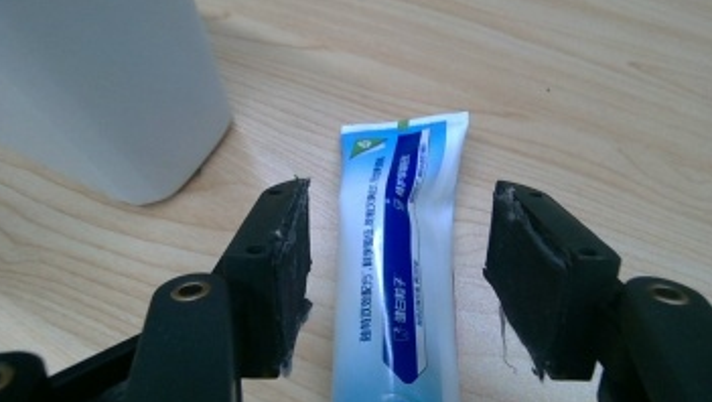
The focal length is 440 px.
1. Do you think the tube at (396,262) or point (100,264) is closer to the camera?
The tube at (396,262).
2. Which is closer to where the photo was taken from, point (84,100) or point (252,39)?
Point (84,100).
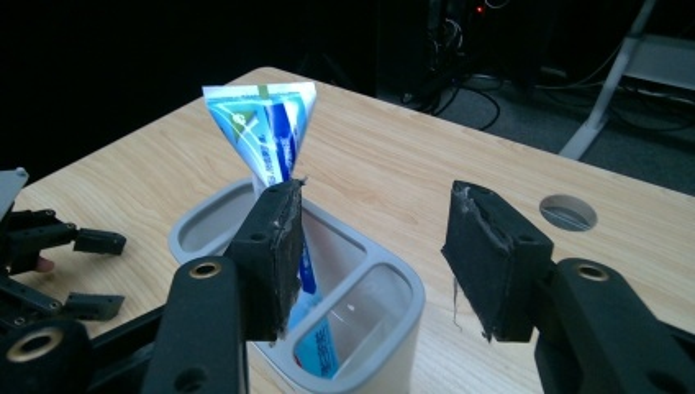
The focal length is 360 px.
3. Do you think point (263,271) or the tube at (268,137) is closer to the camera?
Point (263,271).
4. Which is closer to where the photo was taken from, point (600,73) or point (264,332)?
Point (264,332).
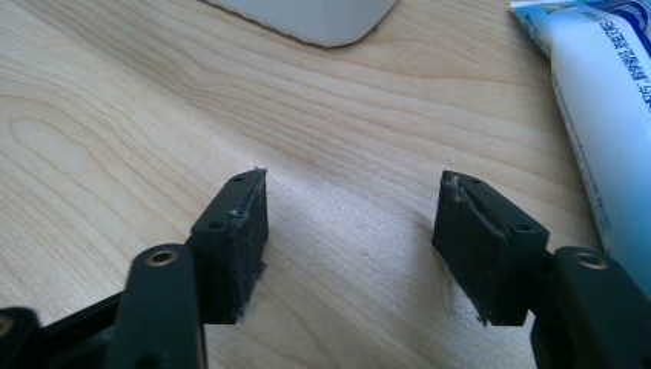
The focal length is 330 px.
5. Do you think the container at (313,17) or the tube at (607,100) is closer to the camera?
The tube.
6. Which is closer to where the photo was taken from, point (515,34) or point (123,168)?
Point (123,168).
